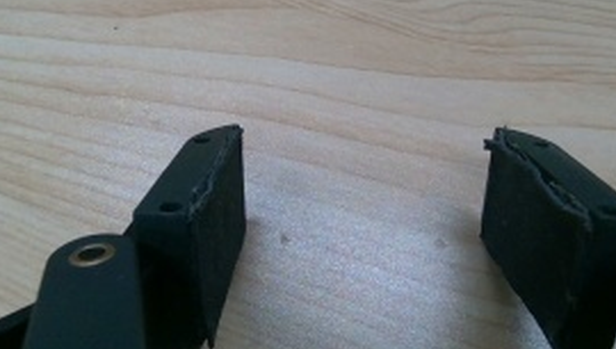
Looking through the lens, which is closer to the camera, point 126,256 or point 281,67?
point 126,256

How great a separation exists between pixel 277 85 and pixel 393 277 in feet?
0.198

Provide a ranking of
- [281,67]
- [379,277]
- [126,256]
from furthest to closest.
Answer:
[281,67]
[379,277]
[126,256]

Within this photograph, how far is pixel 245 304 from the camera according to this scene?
4.04 inches

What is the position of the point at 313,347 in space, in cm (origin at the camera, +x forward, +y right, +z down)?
(9.8, 0.1, 3.4)

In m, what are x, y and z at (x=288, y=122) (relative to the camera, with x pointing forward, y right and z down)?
(0.127, -0.005, -0.014)

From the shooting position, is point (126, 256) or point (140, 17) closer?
point (126, 256)

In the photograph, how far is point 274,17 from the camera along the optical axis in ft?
0.488

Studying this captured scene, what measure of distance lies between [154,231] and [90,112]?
2.88 inches

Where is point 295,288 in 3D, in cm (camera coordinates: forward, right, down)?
(10.4, -0.2, 2.4)

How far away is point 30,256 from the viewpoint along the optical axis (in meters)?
0.108

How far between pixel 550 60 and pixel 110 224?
0.409ft

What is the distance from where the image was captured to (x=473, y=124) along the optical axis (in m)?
0.126

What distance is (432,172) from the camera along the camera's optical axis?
0.390ft

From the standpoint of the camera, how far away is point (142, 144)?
12.4 cm

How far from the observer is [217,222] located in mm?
80

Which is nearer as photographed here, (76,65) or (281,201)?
(281,201)

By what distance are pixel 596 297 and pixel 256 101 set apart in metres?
0.090

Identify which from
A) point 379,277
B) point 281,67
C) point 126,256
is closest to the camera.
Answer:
point 126,256

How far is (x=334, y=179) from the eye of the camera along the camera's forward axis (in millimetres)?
118

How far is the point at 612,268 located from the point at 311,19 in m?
0.108

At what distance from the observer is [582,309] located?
0.072 meters

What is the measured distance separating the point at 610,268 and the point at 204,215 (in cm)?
5.9
